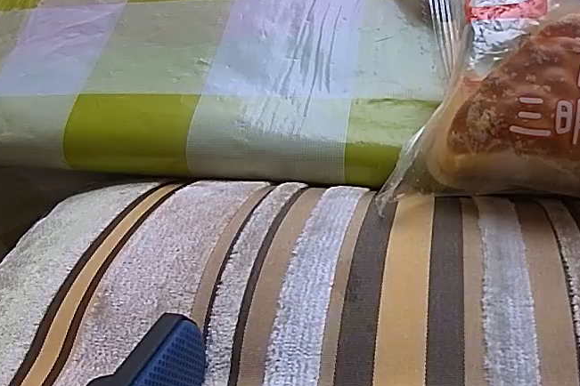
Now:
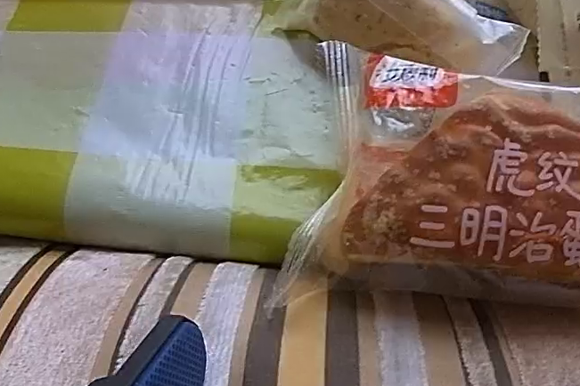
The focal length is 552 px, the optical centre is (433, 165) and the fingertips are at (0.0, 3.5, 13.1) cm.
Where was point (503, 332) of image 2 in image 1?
out of view
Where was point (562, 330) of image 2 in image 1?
out of view
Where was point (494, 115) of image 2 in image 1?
out of view
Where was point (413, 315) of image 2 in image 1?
[515, 217]
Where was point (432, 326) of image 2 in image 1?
[533, 227]
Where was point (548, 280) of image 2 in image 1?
out of view
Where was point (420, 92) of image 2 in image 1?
[513, 5]
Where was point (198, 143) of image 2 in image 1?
[314, 82]
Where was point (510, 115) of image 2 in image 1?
out of view
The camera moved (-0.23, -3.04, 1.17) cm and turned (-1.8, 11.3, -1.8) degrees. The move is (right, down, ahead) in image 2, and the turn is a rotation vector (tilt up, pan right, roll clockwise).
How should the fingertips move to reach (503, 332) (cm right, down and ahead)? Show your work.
Same point in image 1: out of view, so can't triangulate
Estimated depth: about 14.2 cm
Right of the camera: about 1.9 cm
Down from the camera: about 4.5 cm
Offset = (right, down, depth) - fingertips = (1.9, 4.5, 14.2) - (0.0, 3.5, 13.1) = (1.9, 1.0, 1.1) cm
If I closed now, would that point be between the fingertips? maybe
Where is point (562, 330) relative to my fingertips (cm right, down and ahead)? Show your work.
Same point in image 1: out of view, so can't triangulate
Estimated depth: about 14.5 cm
Right of the camera: about 3.6 cm
Down from the camera: about 4.6 cm
Offset = (right, down, depth) - fingertips = (3.6, 4.6, 14.5) - (0.0, 3.5, 13.1) = (3.6, 1.1, 1.4) cm
If I closed now, would that point be between the fingertips? maybe
